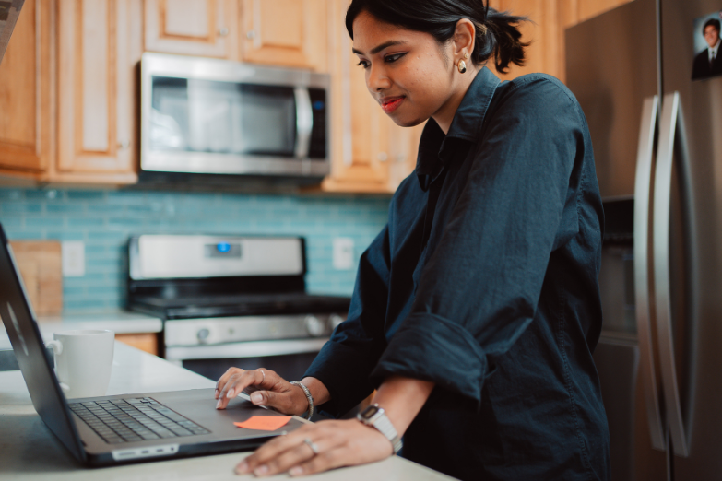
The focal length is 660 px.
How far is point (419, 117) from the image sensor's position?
1.04 m

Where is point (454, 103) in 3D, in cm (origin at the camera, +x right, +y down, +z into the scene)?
(15, -21, 104)

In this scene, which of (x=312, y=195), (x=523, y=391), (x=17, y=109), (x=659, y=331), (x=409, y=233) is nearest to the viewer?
(x=523, y=391)

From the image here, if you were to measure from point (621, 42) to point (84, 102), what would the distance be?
1849mm

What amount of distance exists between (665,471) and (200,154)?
6.15 feet

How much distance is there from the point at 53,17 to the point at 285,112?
0.91 metres

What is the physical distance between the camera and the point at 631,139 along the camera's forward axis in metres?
1.97

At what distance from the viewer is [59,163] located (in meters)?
2.38

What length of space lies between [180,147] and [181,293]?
639mm

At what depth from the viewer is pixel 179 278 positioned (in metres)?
2.79

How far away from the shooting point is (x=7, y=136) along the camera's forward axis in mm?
2196

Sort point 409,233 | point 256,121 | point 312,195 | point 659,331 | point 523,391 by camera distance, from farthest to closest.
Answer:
point 312,195 → point 256,121 → point 659,331 → point 409,233 → point 523,391

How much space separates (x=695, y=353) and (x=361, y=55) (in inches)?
48.9

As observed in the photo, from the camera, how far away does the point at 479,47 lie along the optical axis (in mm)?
1042

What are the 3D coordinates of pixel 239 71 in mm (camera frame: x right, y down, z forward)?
(-481, -668, 2608)

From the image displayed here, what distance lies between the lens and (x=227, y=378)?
2.90 feet

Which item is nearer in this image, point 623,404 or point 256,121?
point 623,404

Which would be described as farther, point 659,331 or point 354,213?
point 354,213

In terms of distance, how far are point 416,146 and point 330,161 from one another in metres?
0.41

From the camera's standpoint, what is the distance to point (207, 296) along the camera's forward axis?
277 centimetres

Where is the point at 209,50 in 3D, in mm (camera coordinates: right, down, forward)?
(-598, -753, 2610)

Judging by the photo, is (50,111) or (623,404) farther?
(50,111)

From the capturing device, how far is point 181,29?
257 cm
